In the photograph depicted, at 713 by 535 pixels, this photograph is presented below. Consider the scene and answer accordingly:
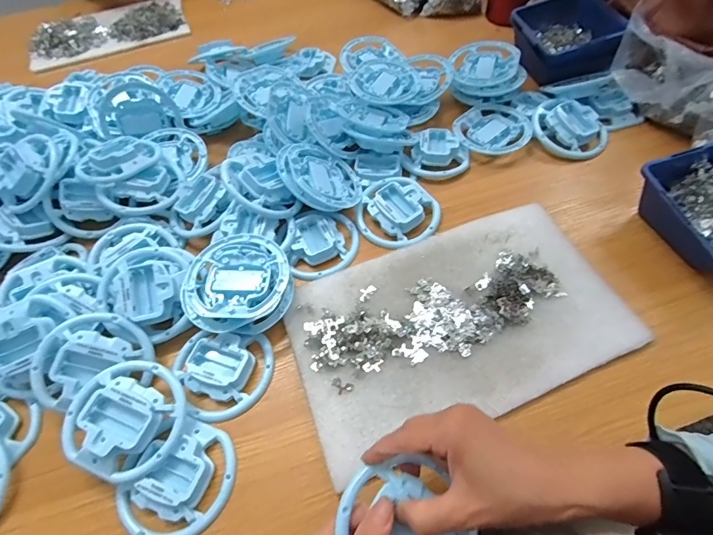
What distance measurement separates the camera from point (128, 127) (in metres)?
0.58

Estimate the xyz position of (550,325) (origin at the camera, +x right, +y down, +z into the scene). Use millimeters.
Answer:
(197, 59, 418)

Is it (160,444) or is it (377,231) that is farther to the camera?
(377,231)

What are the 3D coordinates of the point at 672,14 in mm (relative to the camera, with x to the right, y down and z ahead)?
(421, -338, 549)

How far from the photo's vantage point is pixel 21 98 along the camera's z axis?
0.62 m

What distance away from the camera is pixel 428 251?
48.1 cm

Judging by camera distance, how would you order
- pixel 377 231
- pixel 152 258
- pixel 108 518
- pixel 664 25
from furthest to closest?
pixel 664 25
pixel 377 231
pixel 152 258
pixel 108 518

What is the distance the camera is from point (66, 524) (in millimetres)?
353

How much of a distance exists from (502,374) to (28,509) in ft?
1.47

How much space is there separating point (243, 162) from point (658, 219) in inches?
18.81

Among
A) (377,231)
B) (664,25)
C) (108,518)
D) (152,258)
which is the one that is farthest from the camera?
(664,25)

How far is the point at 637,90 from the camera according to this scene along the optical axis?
20.79 inches

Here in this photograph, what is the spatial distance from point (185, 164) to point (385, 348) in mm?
383

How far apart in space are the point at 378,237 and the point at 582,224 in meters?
0.25

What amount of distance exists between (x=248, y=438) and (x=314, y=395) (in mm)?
73

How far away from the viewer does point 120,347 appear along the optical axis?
409mm

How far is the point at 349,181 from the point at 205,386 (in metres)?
0.30

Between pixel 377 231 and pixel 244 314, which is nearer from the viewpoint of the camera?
pixel 244 314

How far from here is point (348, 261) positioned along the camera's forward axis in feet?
1.59

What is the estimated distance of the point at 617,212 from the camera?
0.50 metres

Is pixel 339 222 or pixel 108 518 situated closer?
pixel 108 518

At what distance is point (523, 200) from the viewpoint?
0.53 metres

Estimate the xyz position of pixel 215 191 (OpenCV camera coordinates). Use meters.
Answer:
(-0.174, -0.093, 0.508)
